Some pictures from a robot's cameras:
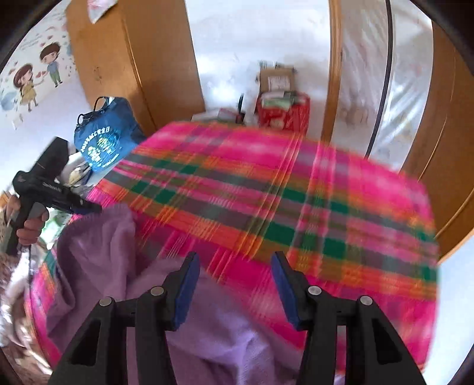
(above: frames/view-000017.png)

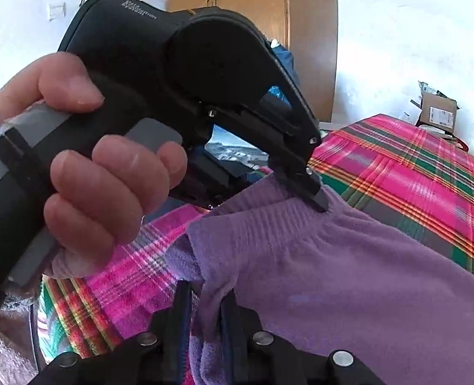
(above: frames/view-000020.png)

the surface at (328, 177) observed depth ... 28.2 centimetres
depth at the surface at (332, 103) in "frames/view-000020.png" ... 146.4 centimetres
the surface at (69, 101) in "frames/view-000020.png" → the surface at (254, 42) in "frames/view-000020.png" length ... 6.9 centimetres
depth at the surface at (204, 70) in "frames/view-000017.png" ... 105.9 centimetres
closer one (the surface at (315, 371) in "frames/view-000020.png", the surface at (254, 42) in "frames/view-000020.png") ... the surface at (315, 371) in "frames/view-000020.png"
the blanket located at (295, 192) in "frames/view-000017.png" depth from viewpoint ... 28.0 centimetres
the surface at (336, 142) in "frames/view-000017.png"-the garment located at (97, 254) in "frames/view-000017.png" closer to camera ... the garment located at (97, 254) in "frames/view-000017.png"
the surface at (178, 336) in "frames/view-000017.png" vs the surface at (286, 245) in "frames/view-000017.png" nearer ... the surface at (178, 336) in "frames/view-000017.png"
